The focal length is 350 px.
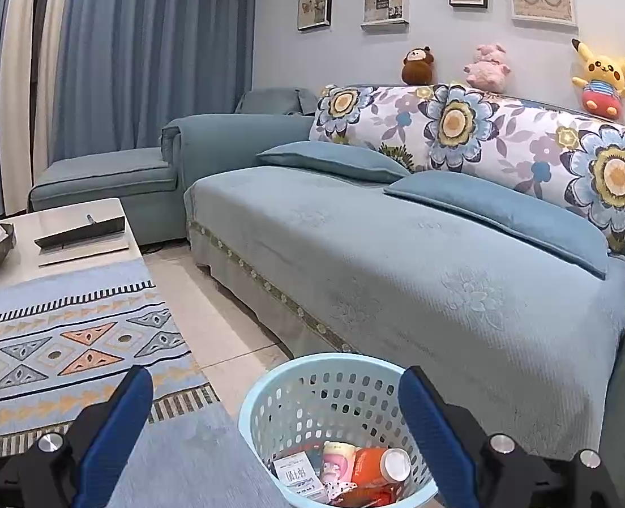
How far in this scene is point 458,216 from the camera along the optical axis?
0.88m

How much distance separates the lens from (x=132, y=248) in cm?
68.4

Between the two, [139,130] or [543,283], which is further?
[139,130]

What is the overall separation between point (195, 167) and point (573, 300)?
4.703 feet

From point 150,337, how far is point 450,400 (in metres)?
0.49

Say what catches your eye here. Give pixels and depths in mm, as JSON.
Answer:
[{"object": "light blue perforated basket", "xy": [266, 415], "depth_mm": 438}, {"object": "small white box", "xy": [300, 478], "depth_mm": 417}, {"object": "blue sofa", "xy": [393, 265], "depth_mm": 638}, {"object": "pink packet", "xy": [337, 466], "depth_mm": 451}, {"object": "orange bottle", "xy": [379, 466], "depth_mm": 430}]

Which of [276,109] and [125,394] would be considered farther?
[276,109]

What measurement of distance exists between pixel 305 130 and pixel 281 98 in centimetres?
59.9

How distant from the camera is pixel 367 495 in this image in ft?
1.34

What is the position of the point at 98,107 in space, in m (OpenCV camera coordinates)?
(-1.490, -1.086, 1.996)

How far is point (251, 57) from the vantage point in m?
2.53

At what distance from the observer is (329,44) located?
1858mm

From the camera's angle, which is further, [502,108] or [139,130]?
[139,130]

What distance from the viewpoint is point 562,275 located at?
1.920 ft

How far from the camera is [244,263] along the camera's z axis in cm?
108.8

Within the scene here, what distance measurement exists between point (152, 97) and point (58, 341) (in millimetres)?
2396

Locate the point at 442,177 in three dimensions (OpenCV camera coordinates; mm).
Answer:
(393, -233, 986)

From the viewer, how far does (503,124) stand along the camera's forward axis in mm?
927
